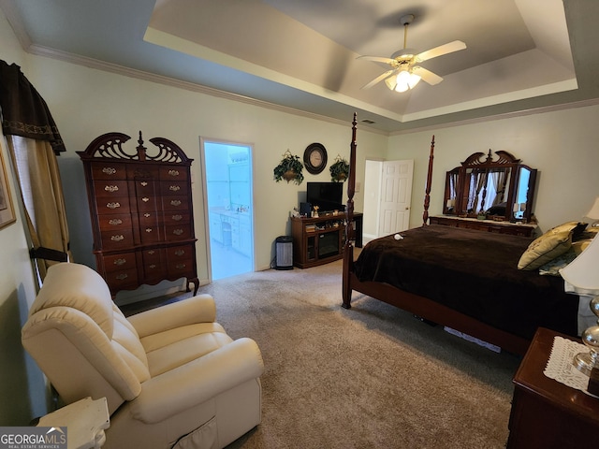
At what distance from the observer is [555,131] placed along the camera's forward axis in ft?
12.8

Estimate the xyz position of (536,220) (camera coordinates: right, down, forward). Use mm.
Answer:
(3933, -70, 4156)

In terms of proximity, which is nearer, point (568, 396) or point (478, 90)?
point (568, 396)

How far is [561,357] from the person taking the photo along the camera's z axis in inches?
43.0

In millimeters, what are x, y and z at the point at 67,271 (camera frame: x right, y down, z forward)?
(-1106, 226, 1197)

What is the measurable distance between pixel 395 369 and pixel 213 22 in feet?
11.1

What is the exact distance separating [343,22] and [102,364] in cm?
335

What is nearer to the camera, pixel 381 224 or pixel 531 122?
pixel 531 122

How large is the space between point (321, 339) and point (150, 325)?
4.67 feet

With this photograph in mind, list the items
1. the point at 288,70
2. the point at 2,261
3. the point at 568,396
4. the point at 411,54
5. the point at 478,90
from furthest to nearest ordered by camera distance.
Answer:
the point at 478,90, the point at 288,70, the point at 411,54, the point at 2,261, the point at 568,396

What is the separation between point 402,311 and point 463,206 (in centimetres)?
312

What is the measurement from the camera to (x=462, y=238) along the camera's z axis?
118 inches

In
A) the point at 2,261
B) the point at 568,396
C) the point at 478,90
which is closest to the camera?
the point at 568,396

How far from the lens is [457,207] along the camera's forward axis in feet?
16.0

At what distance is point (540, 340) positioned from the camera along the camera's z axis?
4.01 ft

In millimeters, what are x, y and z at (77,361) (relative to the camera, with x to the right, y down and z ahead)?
(-833, 514, 939)

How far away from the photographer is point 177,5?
6.96 ft

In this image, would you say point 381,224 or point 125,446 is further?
point 381,224

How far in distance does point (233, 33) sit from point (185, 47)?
48 cm

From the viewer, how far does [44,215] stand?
1.83m

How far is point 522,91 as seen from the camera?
3553 millimetres

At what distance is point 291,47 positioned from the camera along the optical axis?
9.29 ft

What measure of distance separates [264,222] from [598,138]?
5.03 metres
